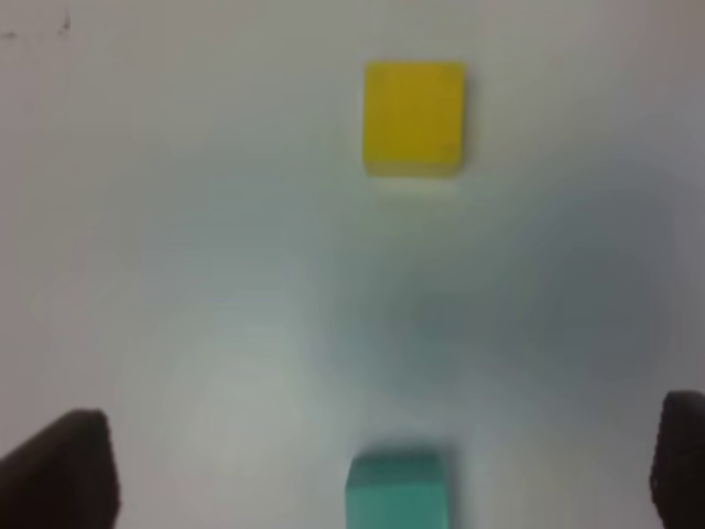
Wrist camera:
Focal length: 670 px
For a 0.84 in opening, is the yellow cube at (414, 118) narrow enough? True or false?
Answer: False.
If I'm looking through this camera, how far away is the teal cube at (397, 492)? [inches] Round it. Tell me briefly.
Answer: 10 in or so.
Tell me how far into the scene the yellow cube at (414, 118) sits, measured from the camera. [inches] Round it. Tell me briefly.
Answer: Roughly 11 in from the viewpoint.
